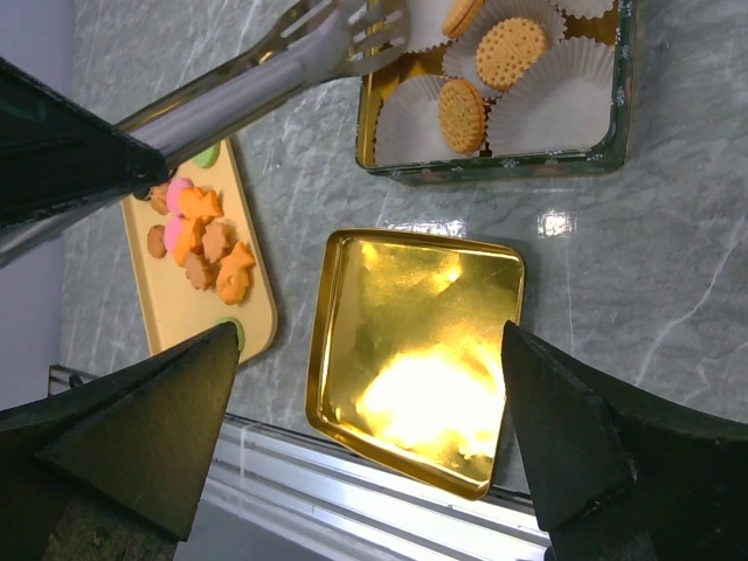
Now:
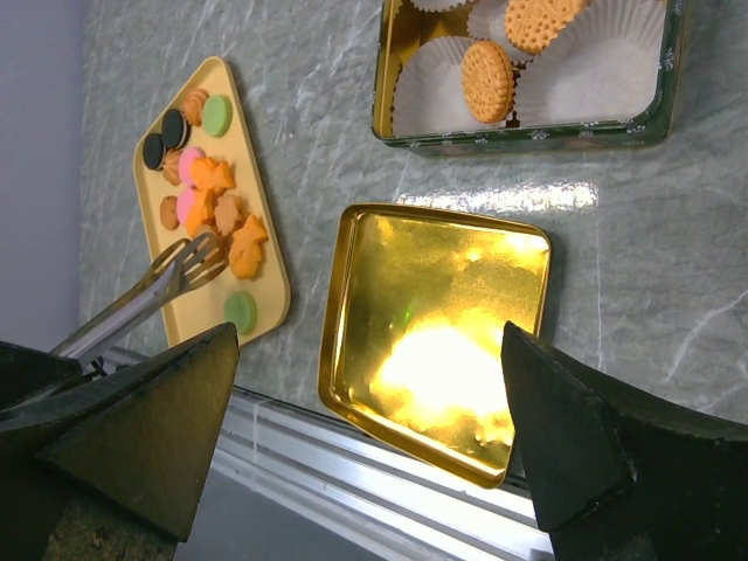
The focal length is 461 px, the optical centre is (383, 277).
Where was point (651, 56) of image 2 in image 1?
[605, 93]
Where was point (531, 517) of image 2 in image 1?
[515, 527]
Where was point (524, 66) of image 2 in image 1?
[494, 101]
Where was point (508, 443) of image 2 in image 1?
[491, 455]
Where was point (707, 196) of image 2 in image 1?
[662, 217]
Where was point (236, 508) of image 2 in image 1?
[222, 537]
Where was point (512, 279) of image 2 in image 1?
[489, 297]
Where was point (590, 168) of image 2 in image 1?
[558, 193]
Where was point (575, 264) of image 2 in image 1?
[547, 282]
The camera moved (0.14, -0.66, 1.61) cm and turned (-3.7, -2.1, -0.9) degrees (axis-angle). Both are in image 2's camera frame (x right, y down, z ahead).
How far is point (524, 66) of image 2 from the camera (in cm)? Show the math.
Same point in image 1: (494, 101)
Lens distortion: small
Corrected for the turn = (494, 101) rotated by (3.7, 2.1, 0.9) degrees = (518, 66)
Parallax in x = 518 − 524 = -6 px, too small to triangulate
Depth by eye ≈ 26.5 cm
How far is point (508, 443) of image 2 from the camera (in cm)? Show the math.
Same point in image 1: (491, 455)
Lens distortion: small
Corrected for the turn = (491, 455) rotated by (3.7, 2.1, 0.9) degrees = (504, 425)
Parallax in y = 425 − 443 = -18 px
Pixels from centre = 425 − 277 = 148 px
Depth = (focal length × move down − pixels from centre × move ahead) / parallax = (461 × (-0.66) − 148 × 1.61) / (-18) = (-304.26 − 238.28) / (-18) = -542.54 / (-18) = 30.1 cm
